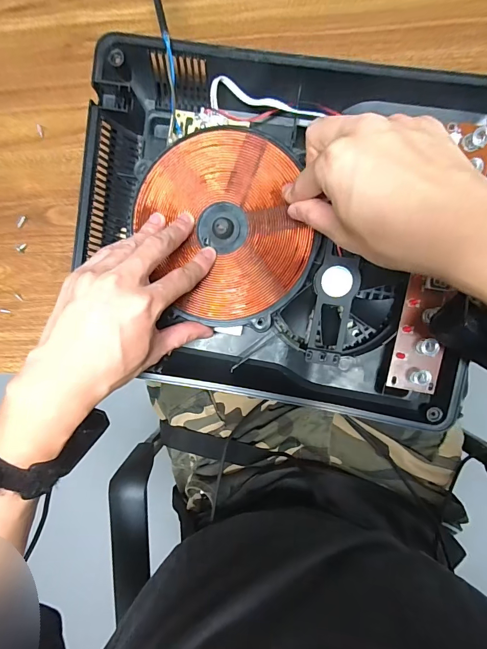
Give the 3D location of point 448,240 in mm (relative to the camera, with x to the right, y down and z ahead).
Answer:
(106, -41, 203)

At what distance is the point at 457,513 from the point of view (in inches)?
19.20

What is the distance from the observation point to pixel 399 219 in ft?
0.70

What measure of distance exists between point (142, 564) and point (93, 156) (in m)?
0.48

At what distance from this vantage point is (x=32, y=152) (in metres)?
0.40

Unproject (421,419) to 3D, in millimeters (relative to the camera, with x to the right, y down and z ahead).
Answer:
(153, 84, 312)

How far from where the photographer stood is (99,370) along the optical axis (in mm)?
253

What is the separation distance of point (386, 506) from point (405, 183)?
415 mm

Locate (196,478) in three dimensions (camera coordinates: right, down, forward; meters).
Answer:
(-0.066, 0.216, 0.486)

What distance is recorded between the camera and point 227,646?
0.713 feet

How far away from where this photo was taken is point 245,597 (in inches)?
10.52

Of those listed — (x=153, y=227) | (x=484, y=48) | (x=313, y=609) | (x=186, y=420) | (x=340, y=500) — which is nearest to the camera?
(x=313, y=609)

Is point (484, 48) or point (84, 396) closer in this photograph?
point (84, 396)

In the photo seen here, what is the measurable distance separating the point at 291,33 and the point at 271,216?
186 mm

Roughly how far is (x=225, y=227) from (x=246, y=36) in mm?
199

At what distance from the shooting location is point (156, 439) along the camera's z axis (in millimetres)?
574

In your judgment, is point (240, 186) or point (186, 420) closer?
point (240, 186)

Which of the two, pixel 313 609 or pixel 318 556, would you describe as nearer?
pixel 313 609

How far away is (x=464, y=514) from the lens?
1.627 feet

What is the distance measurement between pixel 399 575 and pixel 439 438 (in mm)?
254

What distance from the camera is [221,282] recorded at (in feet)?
1.07

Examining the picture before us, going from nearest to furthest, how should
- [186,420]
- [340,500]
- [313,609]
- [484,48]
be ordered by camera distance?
[313,609], [484,48], [340,500], [186,420]

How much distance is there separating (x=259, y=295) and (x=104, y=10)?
315 mm
